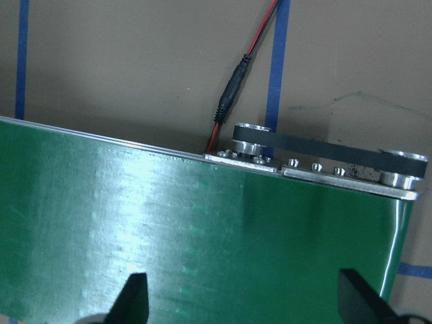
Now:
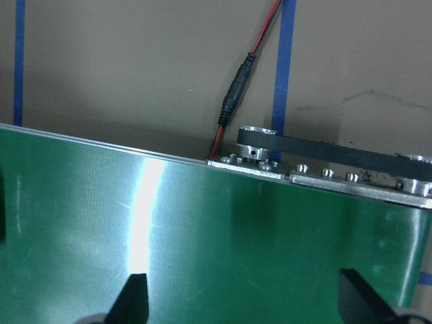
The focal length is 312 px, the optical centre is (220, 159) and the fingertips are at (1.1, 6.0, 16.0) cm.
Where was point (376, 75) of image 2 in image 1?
[363, 78]
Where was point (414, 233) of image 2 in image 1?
[395, 224]
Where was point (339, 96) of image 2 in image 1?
[329, 97]
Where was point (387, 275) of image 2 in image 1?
[369, 266]
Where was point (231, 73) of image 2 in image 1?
[228, 73]
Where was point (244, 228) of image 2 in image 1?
[239, 219]
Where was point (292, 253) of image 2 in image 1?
[284, 244]
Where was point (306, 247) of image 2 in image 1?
[296, 237]
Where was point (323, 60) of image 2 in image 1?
[314, 63]
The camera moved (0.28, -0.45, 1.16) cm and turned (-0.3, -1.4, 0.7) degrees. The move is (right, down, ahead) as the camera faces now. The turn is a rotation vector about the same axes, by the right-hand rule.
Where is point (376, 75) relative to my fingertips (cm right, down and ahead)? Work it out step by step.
Same point in image 1: (363, 78)
Lens distortion: small
Without the rotation = (363, 78) rotated by (0.3, 1.4, -0.7) degrees = (372, 73)
Shift in x = 372 − 376 = -4 px, too small to triangulate
Depth by eye ≈ 22.9 cm
Right of the camera = (x − centre x) × depth / focal length = (376 − 220) × 22.9 / 312 = 11.4 cm
Down from the camera = (y − centre y) × depth / focal length = (75 − 159) × 22.9 / 312 = -6.2 cm
From the fingertips = (right, down, depth) − fingertips = (11.4, -6.2, 22.9) − (1.1, 6.0, 16.0) = (10.3, -12.2, 6.9) cm
Between the fingers? no
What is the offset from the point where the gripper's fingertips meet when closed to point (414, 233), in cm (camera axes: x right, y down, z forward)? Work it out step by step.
Same point in image 1: (395, 224)
Lens distortion: small
Without the rotation = (395, 224) rotated by (0.3, 1.4, -0.7) degrees = (406, 221)
Shift in y = 221 − 233 = -12 px
Pixels from centre = 221 − 159 = 62 px
Depth = (focal length × move down − pixels from centre × move ahead) / shift = (312 × (-0.45) − 62 × 1.16) / (-12) = (-140.4 − 71.92) / (-12) = -212.32 / (-12) = 17.7 cm
Right of the camera = (x − centre x) × depth / focal length = (414 − 220) × 17.7 / 312 = 11.0 cm
Down from the camera = (y − centre y) × depth / focal length = (233 − 159) × 17.7 / 312 = 4.2 cm
From the fingertips = (right, down, depth) − fingertips = (11.0, 4.2, 17.7) − (1.1, 6.0, 16.0) = (9.9, -1.8, 1.7) cm
Between the fingers? no
